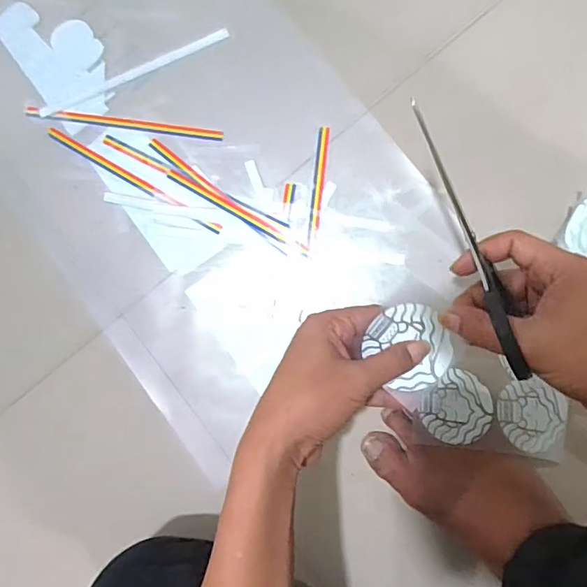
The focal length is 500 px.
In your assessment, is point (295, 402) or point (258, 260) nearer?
point (295, 402)

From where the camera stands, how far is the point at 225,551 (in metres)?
0.31

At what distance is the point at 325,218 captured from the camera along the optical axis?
1.658 feet

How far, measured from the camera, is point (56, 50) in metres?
0.54

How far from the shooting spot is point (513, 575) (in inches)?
15.24

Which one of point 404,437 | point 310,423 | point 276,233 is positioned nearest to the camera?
point 310,423

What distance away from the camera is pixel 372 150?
19.73 inches

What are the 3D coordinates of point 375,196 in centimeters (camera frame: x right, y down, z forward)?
(8.2, -9.7, 50.0)

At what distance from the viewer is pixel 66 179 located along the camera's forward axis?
53.2 centimetres

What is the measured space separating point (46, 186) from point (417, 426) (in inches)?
17.62

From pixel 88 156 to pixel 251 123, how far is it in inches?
7.05

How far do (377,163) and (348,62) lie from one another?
10.4 cm

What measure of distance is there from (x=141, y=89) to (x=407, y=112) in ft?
0.92

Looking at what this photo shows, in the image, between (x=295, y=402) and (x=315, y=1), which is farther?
(x=315, y=1)

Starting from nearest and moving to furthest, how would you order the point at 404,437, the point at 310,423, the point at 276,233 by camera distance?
the point at 310,423, the point at 404,437, the point at 276,233

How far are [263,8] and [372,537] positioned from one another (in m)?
0.54

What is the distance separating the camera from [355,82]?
0.50 metres

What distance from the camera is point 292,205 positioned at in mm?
509

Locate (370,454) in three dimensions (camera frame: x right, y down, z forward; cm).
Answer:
(7.2, 15.2, 47.2)

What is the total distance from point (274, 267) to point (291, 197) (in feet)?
0.24

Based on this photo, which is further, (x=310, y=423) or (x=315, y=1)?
(x=315, y=1)

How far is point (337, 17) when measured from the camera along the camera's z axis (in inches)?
19.57

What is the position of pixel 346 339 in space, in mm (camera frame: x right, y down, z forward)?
(39, 34, 374)
